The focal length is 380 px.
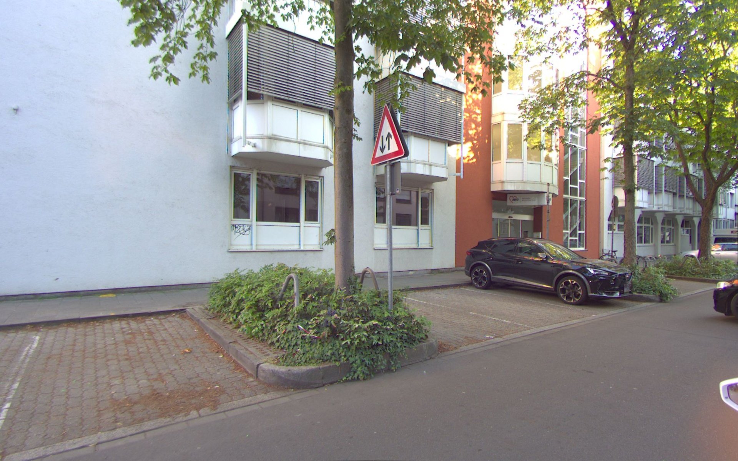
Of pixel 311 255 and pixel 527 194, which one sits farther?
pixel 527 194

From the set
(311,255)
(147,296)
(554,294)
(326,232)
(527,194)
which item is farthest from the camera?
(527,194)

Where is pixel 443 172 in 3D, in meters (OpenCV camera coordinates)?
(2.42, -1.97, 12.81)

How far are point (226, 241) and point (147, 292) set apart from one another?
2102 mm

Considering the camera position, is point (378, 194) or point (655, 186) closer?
point (378, 194)

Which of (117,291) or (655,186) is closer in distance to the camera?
(117,291)

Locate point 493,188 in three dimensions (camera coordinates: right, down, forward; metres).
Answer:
(5.40, -1.92, 16.77)

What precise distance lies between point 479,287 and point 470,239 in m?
5.29

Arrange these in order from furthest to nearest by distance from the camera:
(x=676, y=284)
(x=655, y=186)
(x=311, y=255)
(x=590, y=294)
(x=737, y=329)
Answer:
1. (x=655, y=186)
2. (x=676, y=284)
3. (x=311, y=255)
4. (x=590, y=294)
5. (x=737, y=329)

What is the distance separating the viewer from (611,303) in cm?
902

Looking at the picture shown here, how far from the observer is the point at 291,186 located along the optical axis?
14020mm

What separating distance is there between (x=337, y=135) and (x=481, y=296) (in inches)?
243

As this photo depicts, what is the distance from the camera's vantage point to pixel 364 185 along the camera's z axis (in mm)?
12277

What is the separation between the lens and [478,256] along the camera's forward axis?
36.8ft

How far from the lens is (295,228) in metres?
11.0

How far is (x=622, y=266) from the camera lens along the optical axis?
9.07 m

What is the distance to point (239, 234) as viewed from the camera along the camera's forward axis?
10039mm

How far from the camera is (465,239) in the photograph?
15.8 metres

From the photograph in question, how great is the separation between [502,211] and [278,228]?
1167cm

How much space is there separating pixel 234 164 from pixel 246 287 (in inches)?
201

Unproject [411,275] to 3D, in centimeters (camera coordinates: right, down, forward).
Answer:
(133, 134, 1262)

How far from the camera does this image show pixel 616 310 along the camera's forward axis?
796 centimetres

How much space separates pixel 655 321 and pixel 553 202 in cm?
1417
